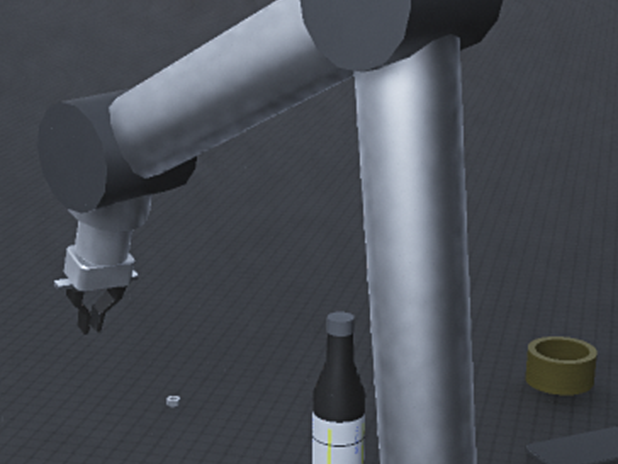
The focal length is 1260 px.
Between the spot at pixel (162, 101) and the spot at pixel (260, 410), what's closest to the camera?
The spot at pixel (162, 101) sits closer.

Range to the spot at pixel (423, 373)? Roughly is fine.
Close to 3 ft.

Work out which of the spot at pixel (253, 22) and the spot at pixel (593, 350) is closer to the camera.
That's the spot at pixel (253, 22).

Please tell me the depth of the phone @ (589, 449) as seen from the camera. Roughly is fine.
5 ft from the camera.

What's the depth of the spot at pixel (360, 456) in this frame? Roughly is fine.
It's about 5 ft away.

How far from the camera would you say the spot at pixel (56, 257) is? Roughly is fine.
I'd estimate 7 ft.

